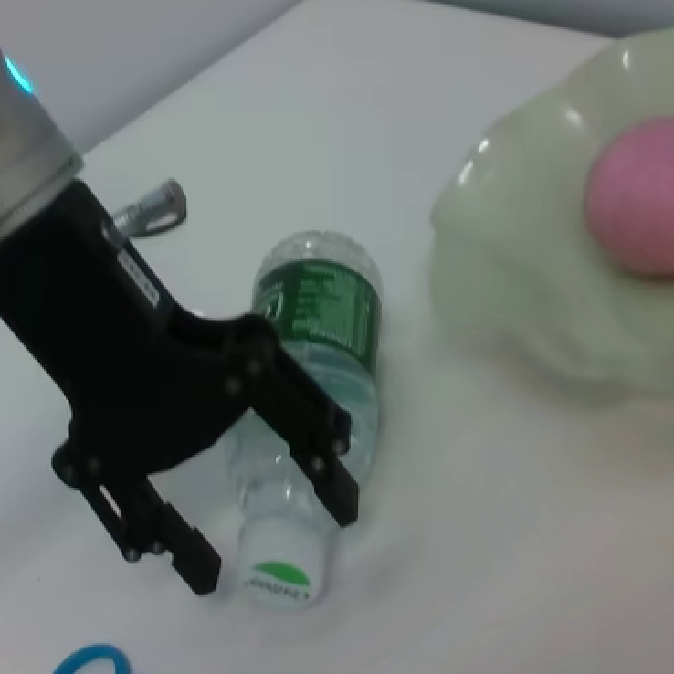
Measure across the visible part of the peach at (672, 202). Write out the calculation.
Physical span: about 6.2 cm
Opposite edges: (672, 117), (672, 276)
Span in pixels = 276 - 117 = 159 px
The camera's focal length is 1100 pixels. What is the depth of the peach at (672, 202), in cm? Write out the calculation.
Distance from the camera = focal length * physical span / span in pixels = 1100 * 6.2 / 159 = 42.9 cm
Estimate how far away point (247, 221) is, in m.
0.653
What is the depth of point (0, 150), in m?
0.300
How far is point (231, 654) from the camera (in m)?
0.413
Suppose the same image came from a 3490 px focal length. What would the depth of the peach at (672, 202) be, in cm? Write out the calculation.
Distance from the camera = focal length * physical span / span in pixels = 3490 * 6.2 / 159 = 136.1 cm
